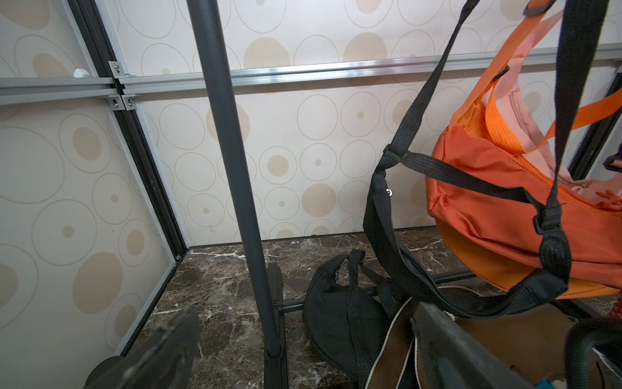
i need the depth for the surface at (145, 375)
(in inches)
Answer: 2.5 in.
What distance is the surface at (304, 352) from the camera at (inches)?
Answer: 15.2 in.
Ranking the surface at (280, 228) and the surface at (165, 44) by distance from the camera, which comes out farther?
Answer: The surface at (280, 228).
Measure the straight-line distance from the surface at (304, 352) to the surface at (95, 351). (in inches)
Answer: 15.2 in.
